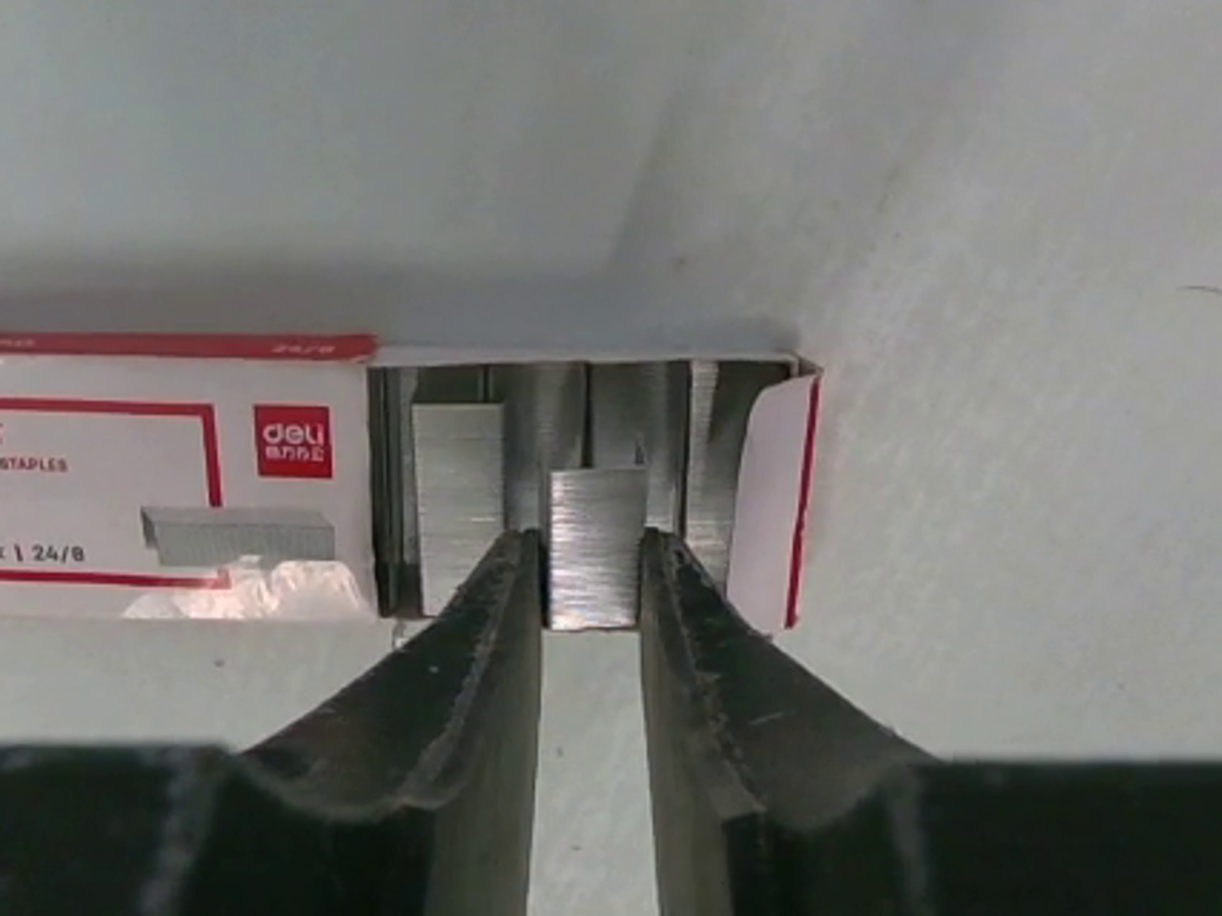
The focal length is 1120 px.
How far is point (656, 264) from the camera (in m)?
0.15
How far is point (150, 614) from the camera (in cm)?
15.5
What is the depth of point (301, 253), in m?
0.15
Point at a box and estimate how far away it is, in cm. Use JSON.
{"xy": [81, 473], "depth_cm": 14.8}
